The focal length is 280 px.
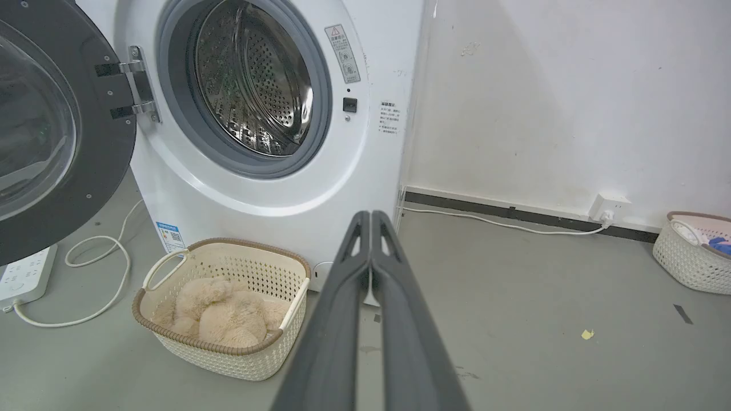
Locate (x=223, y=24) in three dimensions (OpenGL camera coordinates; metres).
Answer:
(-0.295, 0.373, -0.574)

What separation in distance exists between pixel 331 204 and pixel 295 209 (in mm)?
87

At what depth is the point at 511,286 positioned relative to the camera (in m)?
0.768

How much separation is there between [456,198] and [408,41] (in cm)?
75.0

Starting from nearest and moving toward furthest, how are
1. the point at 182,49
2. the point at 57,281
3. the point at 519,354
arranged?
the point at 182,49 < the point at 519,354 < the point at 57,281

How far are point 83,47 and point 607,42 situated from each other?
3.736 ft

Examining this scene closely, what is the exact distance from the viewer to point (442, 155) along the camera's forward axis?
97.2cm

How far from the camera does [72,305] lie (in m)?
0.635

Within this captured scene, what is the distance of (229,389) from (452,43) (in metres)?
0.994

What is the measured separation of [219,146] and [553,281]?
926 mm

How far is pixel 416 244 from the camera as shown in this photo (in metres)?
0.897

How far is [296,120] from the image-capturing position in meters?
0.871

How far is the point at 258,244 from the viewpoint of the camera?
63.1cm

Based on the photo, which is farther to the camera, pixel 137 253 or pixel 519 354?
pixel 137 253

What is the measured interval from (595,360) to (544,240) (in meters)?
0.421

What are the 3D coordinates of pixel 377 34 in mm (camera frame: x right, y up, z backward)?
(16, 224, -371)

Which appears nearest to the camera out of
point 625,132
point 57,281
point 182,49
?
point 182,49

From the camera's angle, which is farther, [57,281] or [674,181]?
[674,181]

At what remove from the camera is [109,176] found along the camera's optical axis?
1.658 ft

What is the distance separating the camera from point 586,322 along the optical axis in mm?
674

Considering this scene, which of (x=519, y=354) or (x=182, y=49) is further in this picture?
(x=519, y=354)

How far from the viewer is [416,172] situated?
1.025 metres

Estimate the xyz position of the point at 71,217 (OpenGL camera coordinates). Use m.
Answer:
(-0.519, -0.027, -0.472)
